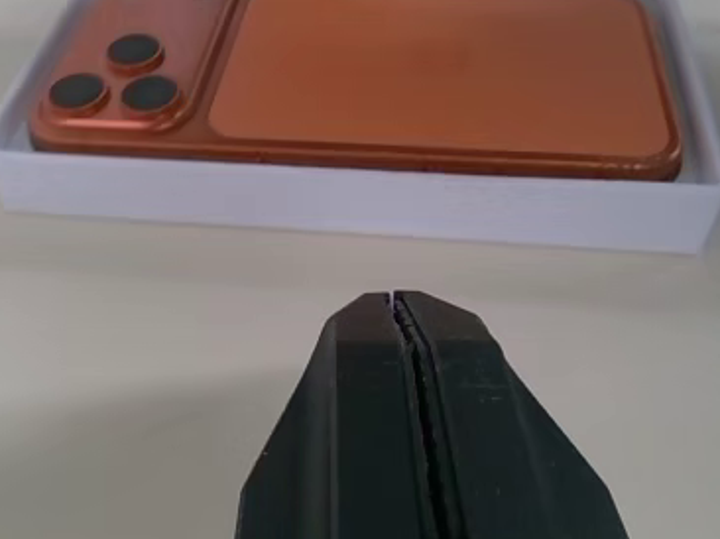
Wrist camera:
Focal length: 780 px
A string stretched from the surface at (x=319, y=260) to the surface at (x=494, y=471) would measure 98 mm.
The surface at (x=524, y=437) sits 68 mm from the camera.
Looking through the camera, the surface at (x=494, y=471) is about 65 mm away.
The surface at (x=480, y=349) lies at roughly 77 mm from the camera.
The z-distance from the camera to the surface at (x=319, y=260) is 159 mm.
The 3D distance between the surface at (x=227, y=140) and the surface at (x=480, y=349) comes to 101 mm.
